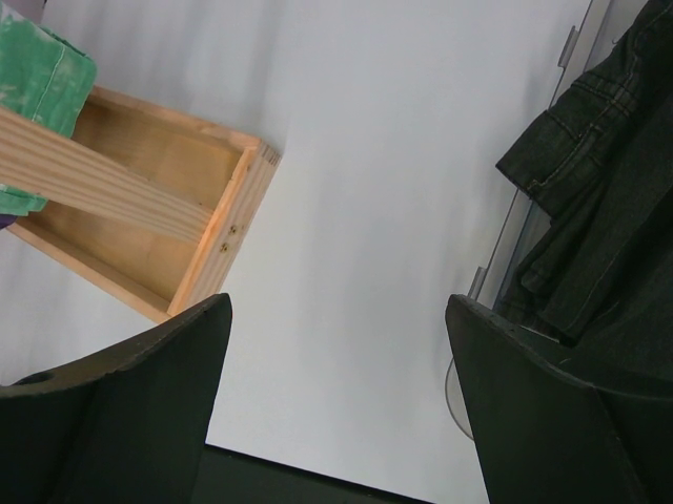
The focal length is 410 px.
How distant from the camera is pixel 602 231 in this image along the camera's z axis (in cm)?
27.2

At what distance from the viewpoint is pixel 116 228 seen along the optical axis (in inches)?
22.47

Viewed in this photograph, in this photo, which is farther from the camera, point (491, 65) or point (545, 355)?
point (491, 65)

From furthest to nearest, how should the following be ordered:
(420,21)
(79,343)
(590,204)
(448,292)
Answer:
(79,343)
(420,21)
(448,292)
(590,204)

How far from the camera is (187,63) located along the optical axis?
598 mm

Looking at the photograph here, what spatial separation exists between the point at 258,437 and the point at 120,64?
600 mm

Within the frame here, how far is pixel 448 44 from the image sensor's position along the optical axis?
1.539 feet

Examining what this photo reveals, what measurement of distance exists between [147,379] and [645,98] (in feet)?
1.052

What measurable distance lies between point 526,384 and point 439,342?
332 millimetres

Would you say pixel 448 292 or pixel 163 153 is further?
pixel 163 153

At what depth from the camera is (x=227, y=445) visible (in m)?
0.457

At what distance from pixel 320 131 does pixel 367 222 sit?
0.438 feet

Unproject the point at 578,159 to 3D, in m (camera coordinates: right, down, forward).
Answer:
(0.168, -0.068, 0.288)

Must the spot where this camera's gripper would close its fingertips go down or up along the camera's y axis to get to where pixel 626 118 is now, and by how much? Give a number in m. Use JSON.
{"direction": "up", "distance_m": 0.108}

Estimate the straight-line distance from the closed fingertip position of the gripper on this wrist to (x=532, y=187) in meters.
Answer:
0.226

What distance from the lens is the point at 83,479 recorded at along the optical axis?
69 millimetres

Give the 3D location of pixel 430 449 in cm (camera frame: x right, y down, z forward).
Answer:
(8.5, 18.7, 39.1)

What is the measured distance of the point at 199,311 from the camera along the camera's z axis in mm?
122

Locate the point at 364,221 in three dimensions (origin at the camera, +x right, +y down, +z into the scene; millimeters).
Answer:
(26, -38, 459)

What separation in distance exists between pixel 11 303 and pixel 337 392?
53.2cm

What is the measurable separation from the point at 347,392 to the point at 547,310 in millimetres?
219

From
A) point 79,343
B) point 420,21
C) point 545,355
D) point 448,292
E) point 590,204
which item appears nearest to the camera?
point 545,355

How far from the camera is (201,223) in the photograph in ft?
1.480

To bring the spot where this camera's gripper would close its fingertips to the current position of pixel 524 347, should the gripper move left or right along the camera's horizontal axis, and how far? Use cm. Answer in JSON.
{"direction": "right", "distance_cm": 4.3}

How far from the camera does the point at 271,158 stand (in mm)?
496

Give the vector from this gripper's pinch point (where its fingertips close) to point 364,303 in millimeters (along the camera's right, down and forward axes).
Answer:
(26, 35, 291)
